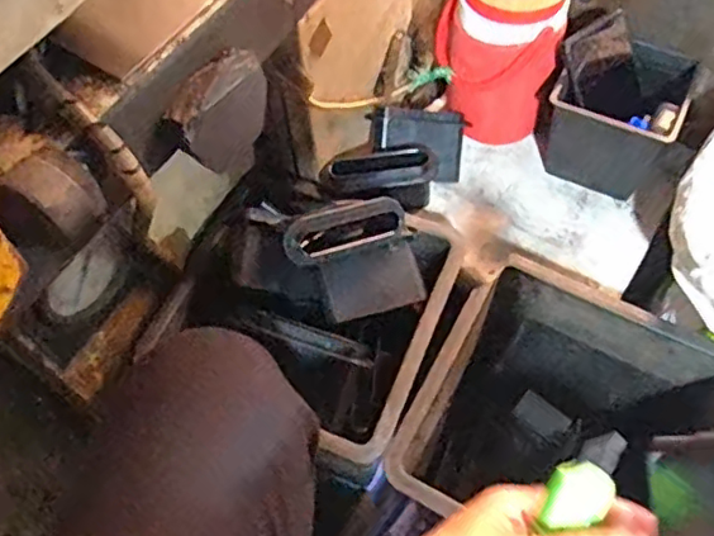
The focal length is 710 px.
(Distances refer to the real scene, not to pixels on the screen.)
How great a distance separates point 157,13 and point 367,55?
29.1 centimetres

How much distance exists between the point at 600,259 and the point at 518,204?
11.8 cm

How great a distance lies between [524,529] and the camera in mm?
341

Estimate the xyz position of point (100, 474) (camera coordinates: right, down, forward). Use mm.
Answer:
(-166, 133, 461)

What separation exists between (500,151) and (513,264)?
0.198m

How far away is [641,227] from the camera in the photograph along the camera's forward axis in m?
0.796

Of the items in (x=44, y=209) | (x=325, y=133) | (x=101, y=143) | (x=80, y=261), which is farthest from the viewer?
(x=325, y=133)

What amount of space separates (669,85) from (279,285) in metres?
0.487

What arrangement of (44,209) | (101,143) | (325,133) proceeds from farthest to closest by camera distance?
(325,133) → (101,143) → (44,209)

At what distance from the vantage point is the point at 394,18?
76.6 cm

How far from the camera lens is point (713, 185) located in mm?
664

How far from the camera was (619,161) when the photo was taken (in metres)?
0.807

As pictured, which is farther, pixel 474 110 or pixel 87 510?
pixel 474 110

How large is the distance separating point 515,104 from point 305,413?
0.462 m

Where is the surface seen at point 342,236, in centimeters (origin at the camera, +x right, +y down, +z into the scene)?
(-1.4, -3.0, 67.6)

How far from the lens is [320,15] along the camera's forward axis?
2.080 feet

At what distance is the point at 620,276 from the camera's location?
0.778 metres

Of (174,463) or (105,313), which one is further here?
(105,313)

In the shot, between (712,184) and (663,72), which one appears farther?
(663,72)

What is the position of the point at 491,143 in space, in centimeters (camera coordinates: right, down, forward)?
(16.3, -15.0, 85.9)

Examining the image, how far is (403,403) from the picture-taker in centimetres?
65.0

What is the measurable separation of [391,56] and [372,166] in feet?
0.453

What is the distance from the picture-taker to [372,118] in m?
0.819
